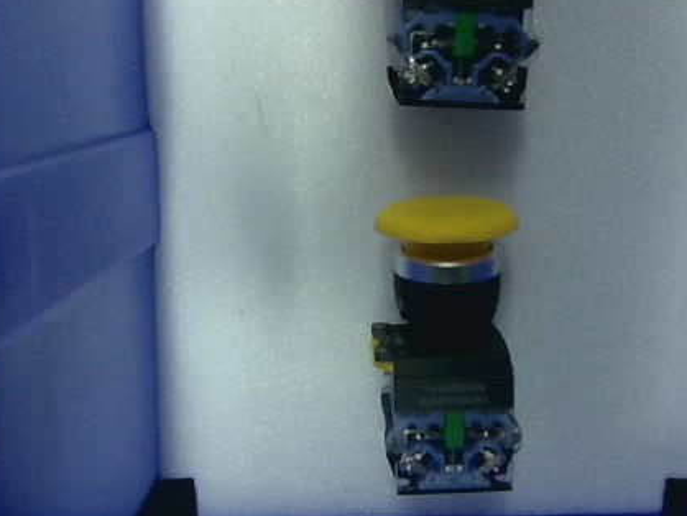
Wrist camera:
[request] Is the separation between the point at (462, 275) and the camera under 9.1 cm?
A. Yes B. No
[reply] B. No
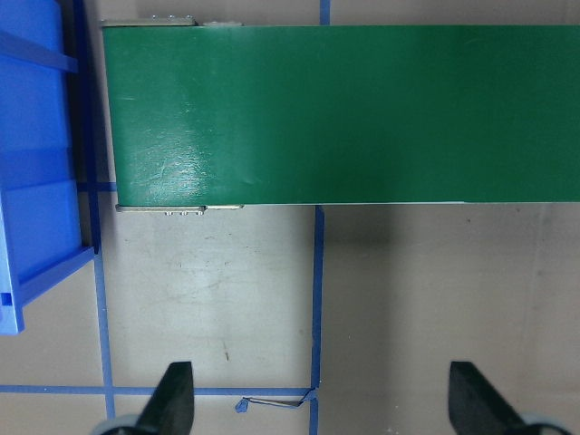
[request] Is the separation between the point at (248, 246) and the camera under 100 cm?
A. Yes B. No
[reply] A. Yes
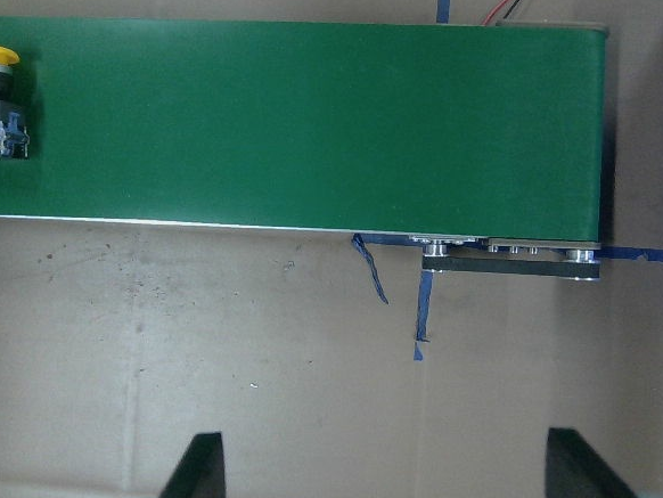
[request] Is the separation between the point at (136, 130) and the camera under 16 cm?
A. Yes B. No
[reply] B. No
